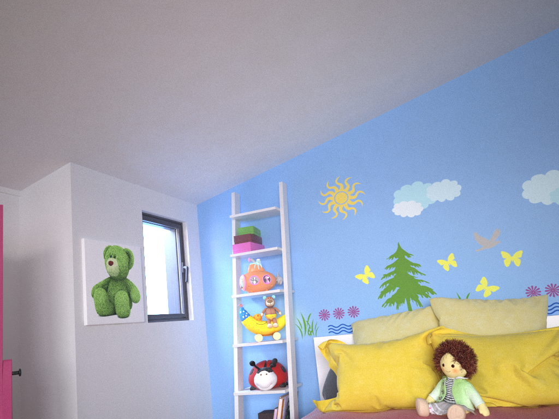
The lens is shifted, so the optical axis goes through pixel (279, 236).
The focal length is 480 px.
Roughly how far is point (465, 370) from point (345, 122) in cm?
171

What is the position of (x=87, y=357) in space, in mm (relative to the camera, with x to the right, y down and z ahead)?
(-947, 600, 2387)

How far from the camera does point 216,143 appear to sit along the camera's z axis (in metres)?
2.81

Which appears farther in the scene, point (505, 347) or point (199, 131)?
point (199, 131)

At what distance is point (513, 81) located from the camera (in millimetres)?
2856

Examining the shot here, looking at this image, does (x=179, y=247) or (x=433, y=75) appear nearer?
(x=433, y=75)

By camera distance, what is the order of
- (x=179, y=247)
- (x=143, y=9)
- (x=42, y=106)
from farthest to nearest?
(x=179, y=247) → (x=42, y=106) → (x=143, y=9)

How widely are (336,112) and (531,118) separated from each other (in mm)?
1124

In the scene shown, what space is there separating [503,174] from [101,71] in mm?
2222

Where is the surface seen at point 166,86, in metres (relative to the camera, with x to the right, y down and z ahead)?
(-0.51, -0.67, 2.16)

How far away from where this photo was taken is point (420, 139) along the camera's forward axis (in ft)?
9.92

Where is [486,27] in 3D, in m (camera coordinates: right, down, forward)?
(1.09, -1.10, 2.54)

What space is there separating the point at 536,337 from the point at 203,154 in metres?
1.98

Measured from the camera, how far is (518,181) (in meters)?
2.78

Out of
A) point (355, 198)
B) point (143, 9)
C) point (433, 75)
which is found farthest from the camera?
point (355, 198)

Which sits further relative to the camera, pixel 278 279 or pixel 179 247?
pixel 179 247

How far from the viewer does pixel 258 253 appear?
10.4 feet

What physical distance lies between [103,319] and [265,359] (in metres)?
1.17

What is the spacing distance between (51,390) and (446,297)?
2186 millimetres

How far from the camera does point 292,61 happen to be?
228 cm

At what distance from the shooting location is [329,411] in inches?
93.9

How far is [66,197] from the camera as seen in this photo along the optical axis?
2472 mm

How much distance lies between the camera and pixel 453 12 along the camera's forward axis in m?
2.33
